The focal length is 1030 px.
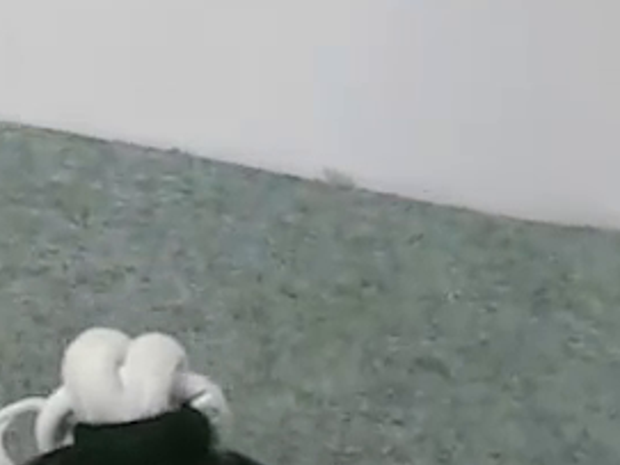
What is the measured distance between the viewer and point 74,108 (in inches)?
17.48

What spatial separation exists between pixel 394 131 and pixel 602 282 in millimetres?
104

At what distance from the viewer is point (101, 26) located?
1.392 ft

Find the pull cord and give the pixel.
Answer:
(131,372)

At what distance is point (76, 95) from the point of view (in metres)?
0.440

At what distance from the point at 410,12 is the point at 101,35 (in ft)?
0.417

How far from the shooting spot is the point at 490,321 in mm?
374

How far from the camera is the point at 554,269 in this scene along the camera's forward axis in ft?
1.314

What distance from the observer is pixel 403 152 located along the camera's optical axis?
44.1 cm

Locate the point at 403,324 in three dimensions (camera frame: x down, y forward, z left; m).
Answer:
(0.033, 0.369, -0.033)

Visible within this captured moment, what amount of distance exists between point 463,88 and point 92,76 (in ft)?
0.507

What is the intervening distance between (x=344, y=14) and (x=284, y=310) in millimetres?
122

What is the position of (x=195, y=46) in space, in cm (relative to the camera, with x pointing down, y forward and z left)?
(-7.7, 42.7, 4.7)

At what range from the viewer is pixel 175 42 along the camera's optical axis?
1.399ft

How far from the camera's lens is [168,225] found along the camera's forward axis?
396mm
